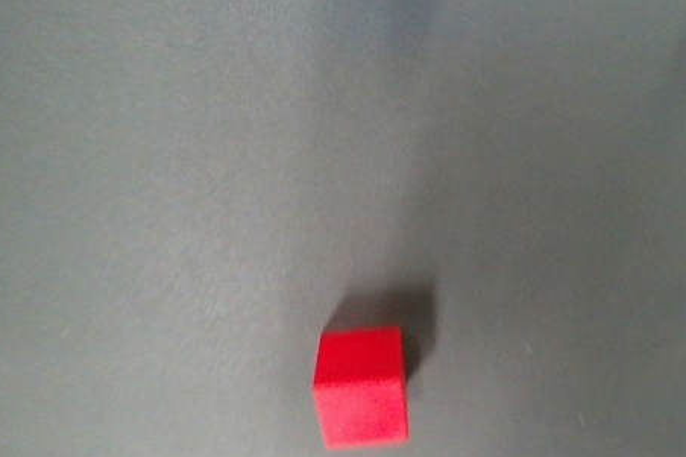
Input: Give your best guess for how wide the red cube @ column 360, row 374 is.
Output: Around 3.6cm
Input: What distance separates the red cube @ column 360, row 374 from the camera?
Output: Around 23.3cm
